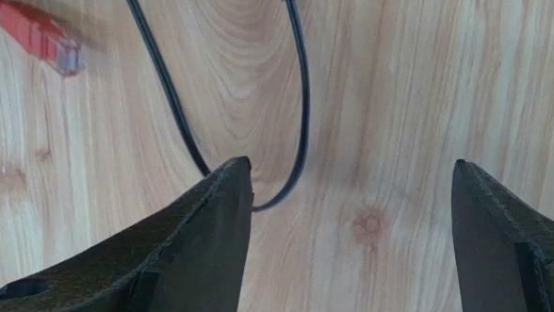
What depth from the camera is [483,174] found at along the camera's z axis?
0.129 m

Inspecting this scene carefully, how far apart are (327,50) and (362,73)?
13 millimetres

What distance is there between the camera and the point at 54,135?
261mm

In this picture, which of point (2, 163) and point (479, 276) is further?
point (2, 163)

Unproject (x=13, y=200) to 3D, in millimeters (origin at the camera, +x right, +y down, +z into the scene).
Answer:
(-114, 18, 285)

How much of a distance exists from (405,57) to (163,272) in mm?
119

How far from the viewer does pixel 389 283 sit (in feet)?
0.696

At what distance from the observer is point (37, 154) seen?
10.58 inches

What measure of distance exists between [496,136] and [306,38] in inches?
2.63

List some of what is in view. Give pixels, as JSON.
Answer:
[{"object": "loose red cable", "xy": [33, 25]}]

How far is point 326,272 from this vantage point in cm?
22.3

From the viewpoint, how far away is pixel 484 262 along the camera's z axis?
0.362ft

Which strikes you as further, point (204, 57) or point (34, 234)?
point (34, 234)

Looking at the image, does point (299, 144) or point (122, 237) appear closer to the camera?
point (122, 237)

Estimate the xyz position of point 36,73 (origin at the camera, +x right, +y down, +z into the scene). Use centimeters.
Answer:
(-9.4, -3.4, 25.4)

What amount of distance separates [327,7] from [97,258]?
12.1 cm

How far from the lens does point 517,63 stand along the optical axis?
167 millimetres

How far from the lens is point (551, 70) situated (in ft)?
0.536
